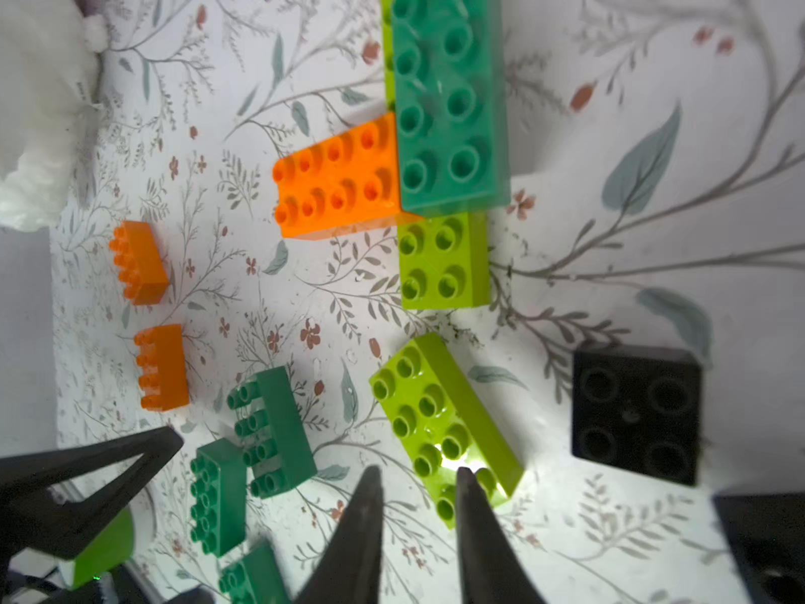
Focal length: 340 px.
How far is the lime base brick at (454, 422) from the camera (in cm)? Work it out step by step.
Real span ≈ 3.6 cm
Edge pixels: (407, 452), (482, 405)
Apparent span = sqrt((482 - 407)^2 + (452 - 405)^2) = 89 px
Depth = focal length * real span / apparent span = 340 * 3.6 / 89 = 13.8 cm
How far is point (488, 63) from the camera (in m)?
0.10
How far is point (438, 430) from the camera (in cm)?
13.3
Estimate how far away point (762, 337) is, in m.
0.10
